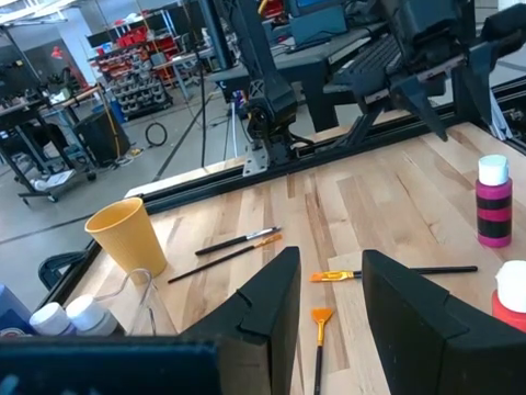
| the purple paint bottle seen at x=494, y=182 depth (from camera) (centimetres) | 38.3 |
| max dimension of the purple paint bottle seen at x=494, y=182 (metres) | 0.106 |
